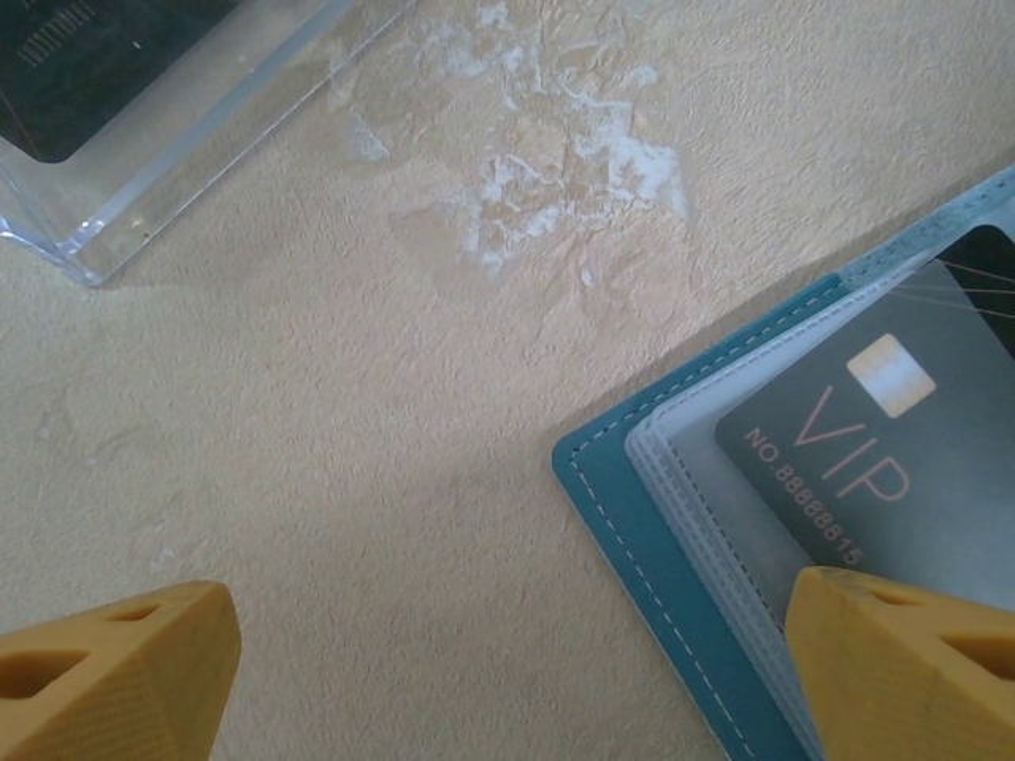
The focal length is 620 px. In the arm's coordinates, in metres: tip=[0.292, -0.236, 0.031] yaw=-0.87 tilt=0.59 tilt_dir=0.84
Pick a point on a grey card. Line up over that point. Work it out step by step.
Grey card: pixel (888, 458)
Where the gripper would land: (514, 581)
Error right in the picture ≈ 0.058 m
Error up in the picture ≈ 0.023 m
Picture right, in the arm's axes = (cos(yaw), sin(yaw)) = (cos(-0.87), sin(-0.87)) = (0.645, -0.764)
Picture up, in the arm's axes = (-sin(yaw), cos(yaw)) = (0.764, 0.645)
Move = error right × picture right + error up × picture up = 0.058 × (0.645, -0.764) + 0.023 × (0.764, 0.645) = (0.055, -0.029) m
New position = tip + move = (0.292, -0.236) + (0.055, -0.029) = (0.347, -0.265) m
Length of the move = √(0.055² + (-0.029)²) = 0.062 m
Already lined up (within 0.02 m)? 0.062 ≥ 0.02, so no
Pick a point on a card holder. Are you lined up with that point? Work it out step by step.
Card holder: pixel (635, 523)
Where the gripper would land: (514, 581)
Error right in the picture ≈ 0.021 m
Error up in the picture ≈ 0.011 m
Picture right, in the arm's axes = (cos(yaw), sin(yaw)) = (cos(-0.87), sin(-0.87)) = (0.645, -0.764)
Picture up, in the arm's axes = (-sin(yaw), cos(yaw)) = (0.764, 0.645)
Move = error right × picture right + error up × picture up = 0.021 × (0.645, -0.764) + 0.011 × (0.764, 0.645) = (0.022, -0.009) m
New position = tip + move = (0.292, -0.236) + (0.022, -0.009) = (0.314, -0.245) m
Length of the move = √(0.022² + (-0.009)²) = 0.024 m
Lined up (within 0.02 m)? 0.024 ≥ 0.02, so no
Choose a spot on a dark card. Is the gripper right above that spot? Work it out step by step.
Dark card: pixel (80, 64)
Where the gripper would land: (514, 581)
Error right in the picture ≈ -0.075 m
Error up in the picture ≈ 0.091 m
Picture right, in the arm's axes = (cos(yaw), sin(yaw)) = (cos(-0.87), sin(-0.87)) = (0.645, -0.764)
Picture up, in the arm's axes = (-sin(yaw), cos(yaw)) = (0.764, 0.645)
Move = error right × picture right + error up × picture up = -0.075 × (0.645, -0.764) + 0.091 × (0.764, 0.645) = (0.021, 0.116) m
New position = tip + move = (0.292, -0.236) + (0.021, 0.116) = (0.313, -0.120) m
Length of the move = √(0.021² + 0.116²) = 0.118 m
Lined up (within 0.02 m)? 0.118 ≥ 0.02, so no
